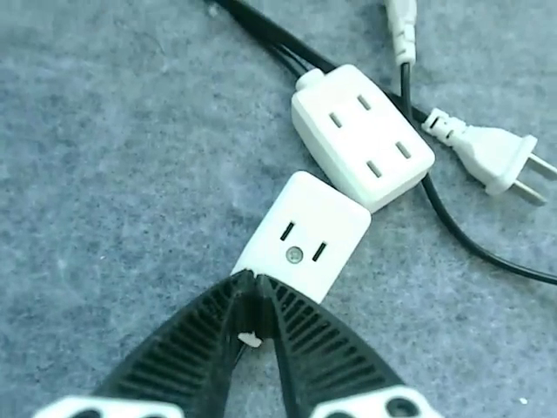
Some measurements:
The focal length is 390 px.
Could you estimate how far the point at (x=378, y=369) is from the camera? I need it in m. 0.085 m.
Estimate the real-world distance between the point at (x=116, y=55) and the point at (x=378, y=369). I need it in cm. 13.9 cm.
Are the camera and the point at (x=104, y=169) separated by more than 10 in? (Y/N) N.
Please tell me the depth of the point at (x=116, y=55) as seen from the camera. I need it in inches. 5.8 in.
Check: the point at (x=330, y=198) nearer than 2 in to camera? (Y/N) N.
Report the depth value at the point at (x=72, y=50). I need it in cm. 14.6 cm.
